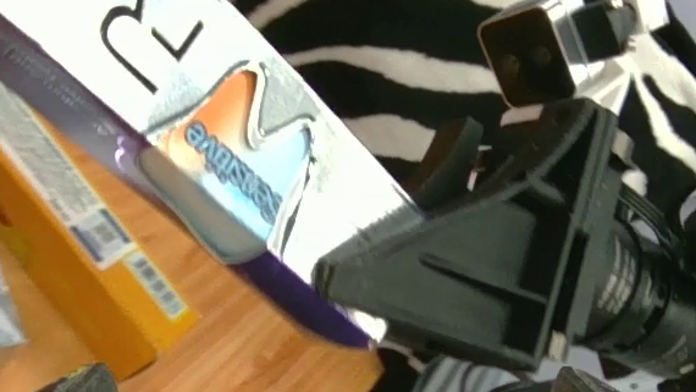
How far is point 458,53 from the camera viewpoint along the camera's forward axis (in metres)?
0.620

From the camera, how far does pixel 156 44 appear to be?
0.698 feet

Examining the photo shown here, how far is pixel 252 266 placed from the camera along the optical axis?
23.6 centimetres

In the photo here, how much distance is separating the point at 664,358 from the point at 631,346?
2.1cm

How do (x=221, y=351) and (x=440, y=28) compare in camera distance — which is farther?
(x=440, y=28)

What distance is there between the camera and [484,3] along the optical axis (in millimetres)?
626

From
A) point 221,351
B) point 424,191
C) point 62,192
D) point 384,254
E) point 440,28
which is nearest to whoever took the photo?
point 384,254

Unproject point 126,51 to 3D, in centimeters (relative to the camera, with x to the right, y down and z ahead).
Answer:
(-5.6, -3.6, 20.6)

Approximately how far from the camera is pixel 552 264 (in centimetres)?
27.7

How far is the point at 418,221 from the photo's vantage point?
0.270m

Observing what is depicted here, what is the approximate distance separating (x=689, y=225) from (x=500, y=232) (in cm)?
10.5

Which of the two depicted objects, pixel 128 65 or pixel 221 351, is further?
pixel 221 351

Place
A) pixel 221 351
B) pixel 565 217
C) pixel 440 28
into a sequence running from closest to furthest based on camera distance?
1. pixel 565 217
2. pixel 221 351
3. pixel 440 28

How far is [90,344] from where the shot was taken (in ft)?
1.417

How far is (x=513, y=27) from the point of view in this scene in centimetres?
34.5

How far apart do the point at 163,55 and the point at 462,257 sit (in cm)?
11.7

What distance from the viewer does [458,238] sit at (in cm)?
26.6

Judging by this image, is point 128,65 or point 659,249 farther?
point 659,249

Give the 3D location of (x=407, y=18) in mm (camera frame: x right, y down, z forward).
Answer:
(45, -133, 623)

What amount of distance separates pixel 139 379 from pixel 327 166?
10.17 inches

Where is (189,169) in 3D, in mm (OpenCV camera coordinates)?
(-43, -7, 216)

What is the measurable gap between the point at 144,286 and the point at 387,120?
26.0 centimetres

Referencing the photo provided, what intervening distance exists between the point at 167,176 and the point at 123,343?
23.8 cm
